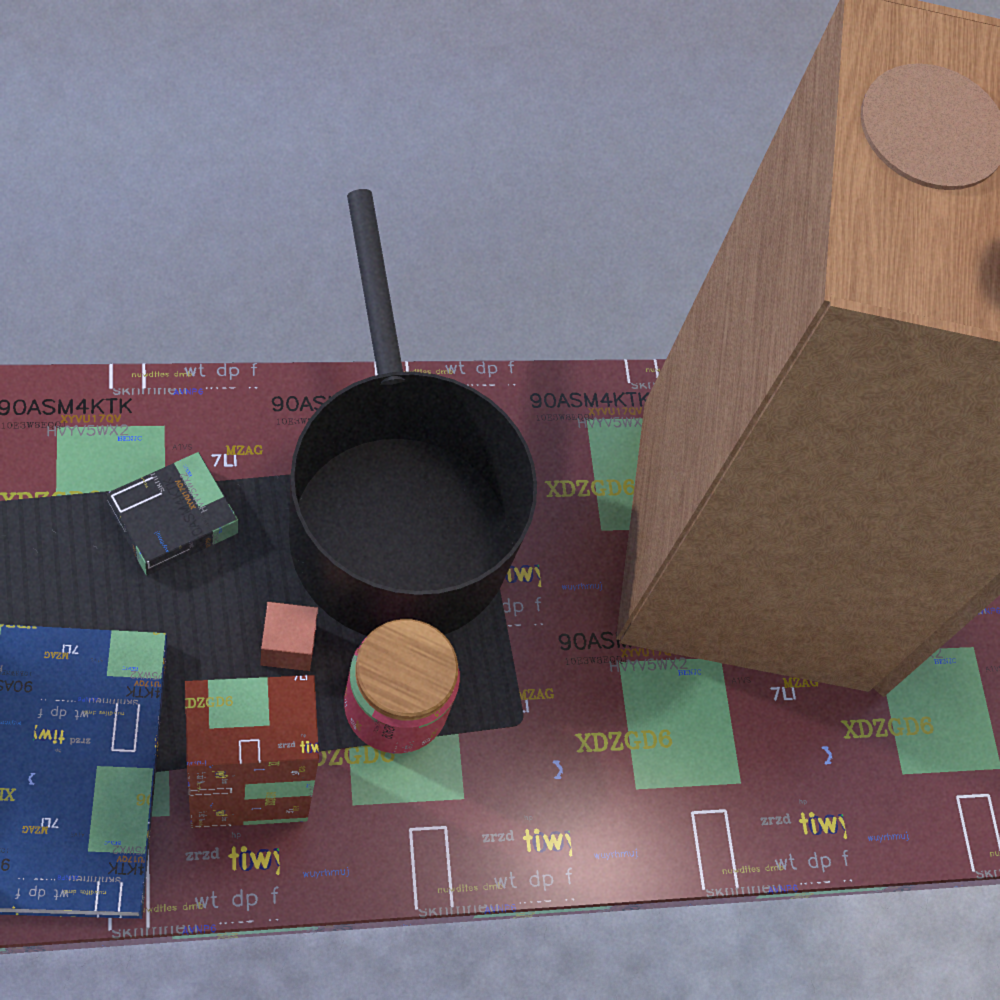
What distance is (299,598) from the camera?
138.9cm

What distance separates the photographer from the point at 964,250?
0.959m

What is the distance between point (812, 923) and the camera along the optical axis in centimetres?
217.5

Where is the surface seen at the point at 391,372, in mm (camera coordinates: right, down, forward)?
(-90, -106, 1364)

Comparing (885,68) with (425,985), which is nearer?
(885,68)

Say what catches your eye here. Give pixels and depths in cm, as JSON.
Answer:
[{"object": "jar", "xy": [401, 686], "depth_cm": 126.8}, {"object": "cube", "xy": [288, 636], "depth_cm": 133.0}]

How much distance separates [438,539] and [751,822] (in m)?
0.357

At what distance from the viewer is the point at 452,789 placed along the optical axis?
134.0 centimetres

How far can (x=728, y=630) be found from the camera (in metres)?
1.358

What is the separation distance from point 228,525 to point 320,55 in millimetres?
457

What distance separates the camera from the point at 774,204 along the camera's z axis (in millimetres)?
1118

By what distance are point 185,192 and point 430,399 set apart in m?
0.451

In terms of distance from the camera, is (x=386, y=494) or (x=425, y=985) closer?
(x=386, y=494)

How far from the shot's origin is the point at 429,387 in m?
1.383

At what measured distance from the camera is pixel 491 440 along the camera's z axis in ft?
4.612

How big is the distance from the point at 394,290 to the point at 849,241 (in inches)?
39.49

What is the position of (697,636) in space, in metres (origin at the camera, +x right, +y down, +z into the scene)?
(0.166, 0.115, 1.379)
